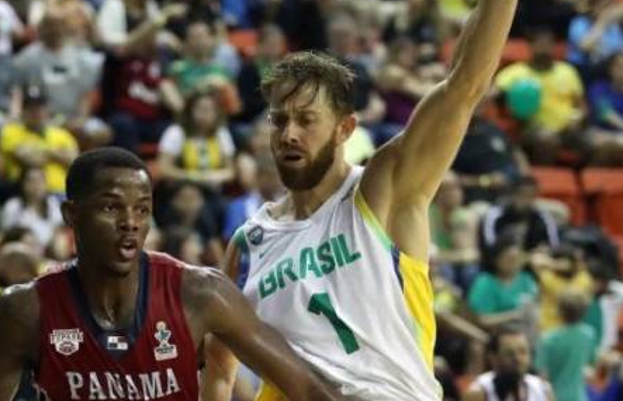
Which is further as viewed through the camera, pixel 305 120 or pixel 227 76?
pixel 227 76

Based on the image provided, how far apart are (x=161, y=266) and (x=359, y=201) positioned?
1.70ft

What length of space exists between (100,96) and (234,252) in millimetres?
9312

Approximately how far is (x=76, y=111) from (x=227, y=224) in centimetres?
151

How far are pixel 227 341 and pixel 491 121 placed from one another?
10.7 m

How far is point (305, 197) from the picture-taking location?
5.49 m

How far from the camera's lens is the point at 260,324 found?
17.0 feet

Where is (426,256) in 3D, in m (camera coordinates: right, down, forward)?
(0.29, 0.14, 5.48)

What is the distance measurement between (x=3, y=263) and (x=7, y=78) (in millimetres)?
3479

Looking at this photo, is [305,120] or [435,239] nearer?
[305,120]

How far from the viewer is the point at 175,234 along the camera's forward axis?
12.5 m

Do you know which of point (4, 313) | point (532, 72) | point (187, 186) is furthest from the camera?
point (532, 72)

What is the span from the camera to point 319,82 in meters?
5.34

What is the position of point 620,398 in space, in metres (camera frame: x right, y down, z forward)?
(1.87, 1.20, 13.27)

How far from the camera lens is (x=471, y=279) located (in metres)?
14.0

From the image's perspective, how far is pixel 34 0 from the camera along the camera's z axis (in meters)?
15.2

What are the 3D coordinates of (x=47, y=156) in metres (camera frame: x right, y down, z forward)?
(-1.63, -0.27, 13.50)

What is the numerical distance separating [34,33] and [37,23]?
0.23ft

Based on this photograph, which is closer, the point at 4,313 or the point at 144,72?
the point at 4,313

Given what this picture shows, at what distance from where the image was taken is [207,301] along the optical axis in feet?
17.0

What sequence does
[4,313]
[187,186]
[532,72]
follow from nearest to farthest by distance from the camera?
[4,313]
[187,186]
[532,72]

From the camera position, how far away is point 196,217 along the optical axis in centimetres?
1321

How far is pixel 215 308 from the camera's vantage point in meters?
5.16
